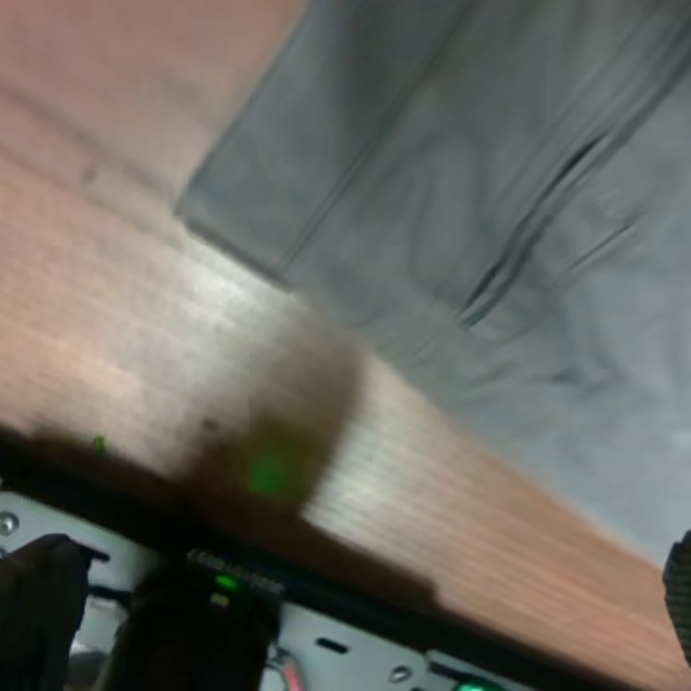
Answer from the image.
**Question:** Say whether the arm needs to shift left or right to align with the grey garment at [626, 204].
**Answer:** right

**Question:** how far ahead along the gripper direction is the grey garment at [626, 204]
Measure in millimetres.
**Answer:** about 147 millimetres

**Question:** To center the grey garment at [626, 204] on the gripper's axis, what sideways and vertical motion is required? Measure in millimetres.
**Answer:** right 88 millimetres / up 21 millimetres

